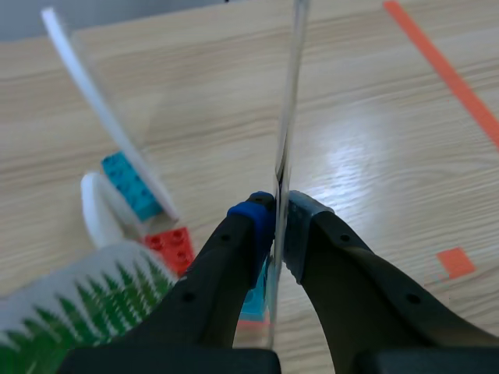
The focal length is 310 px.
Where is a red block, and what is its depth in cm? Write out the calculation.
Pixel: (172, 243)
Opposite edges: (165, 231), (175, 272)
Size in pixels = √((175 − 165)² + (272 − 231)²) = 42 px
Physical size ≈ 3.1 cm
Depth = focal length × physical size / size in pixels = 310 × 3.1 / 42 = 22.9 cm
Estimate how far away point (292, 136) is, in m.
0.292
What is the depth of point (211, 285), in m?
0.072
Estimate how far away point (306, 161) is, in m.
0.278
